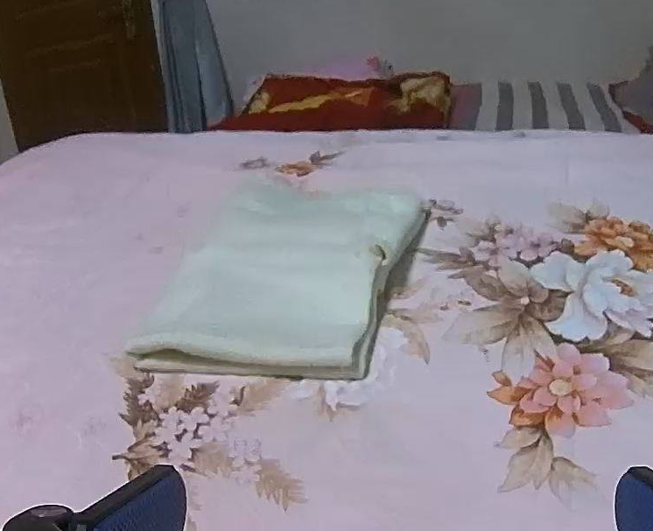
**Question:** Taking 400 centimeters as the threshold, is the surface at column 3, row 142 beyond it from the camera?
**Answer:** nope

**Question:** Estimate the real-world distance between the surface at column 3, row 142 and the surface at column 568, row 168.
**Answer:** Best guess: 271.1 centimeters.

**Question:** Work out whether the surface at column 568, row 168 or the surface at column 27, row 58 is the more distant one.
**Answer:** The surface at column 27, row 58 is the farther one.

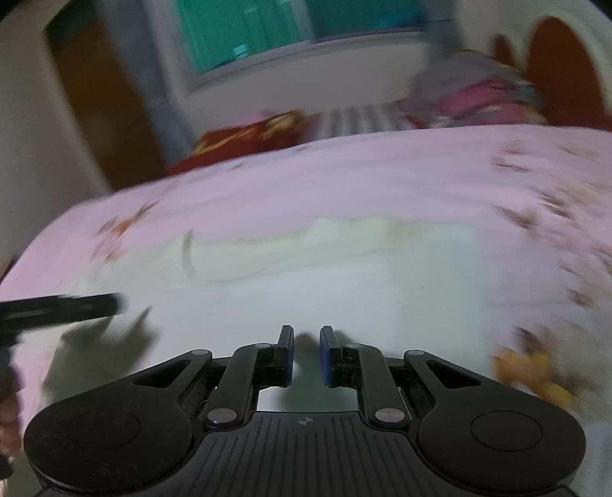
**Question:** Taking 10 centimeters as the threshold, is the surface at column 302, row 264 beyond it from the camera?
**Answer:** yep

**Question:** Estimate the real-world distance between the surface at column 302, row 264 and the surface at column 352, row 139.
**Answer:** Best guess: 25.4 centimeters.

**Question:** Work out whether the surface at column 428, row 231 or the surface at column 395, row 65 is the more distant one.
**Answer:** The surface at column 395, row 65 is the farther one.

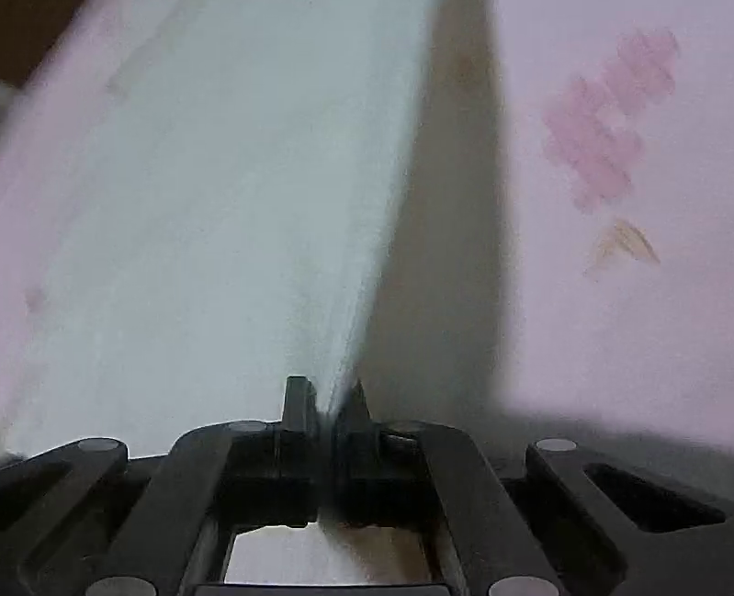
**Question:** Taking 30 centimeters as the threshold, is the surface at column 346, row 241 beyond it from the camera?
**Answer:** nope

**Question:** Estimate the real-world distance between the surface at column 617, row 250 and the surface at column 724, row 30.
**Answer:** Best guess: 5.6 centimeters.

**Question:** Work out whether the surface at column 724, row 30 or the surface at column 298, row 275 is the more distant one.
**Answer:** The surface at column 298, row 275 is the farther one.

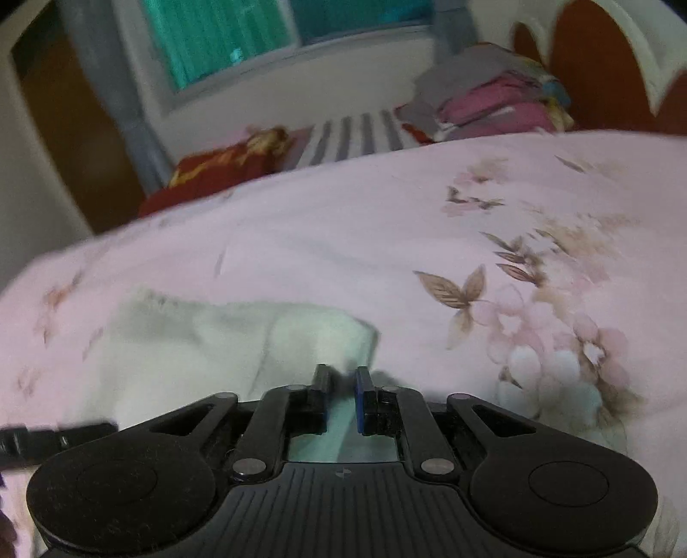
**Question:** Taking 35 centimeters as the threshold, is the surface at column 398, row 210 beyond it from the camera?
**Answer:** nope

**Question:** Estimate the real-world distance between the surface at column 269, row 161 and the surface at column 398, row 210.
**Answer:** Best guess: 94.5 centimeters.

**Question:** Work out whether the surface at column 269, row 161 or the surface at column 85, row 228 is the more distant one.
**Answer:** The surface at column 85, row 228 is the farther one.

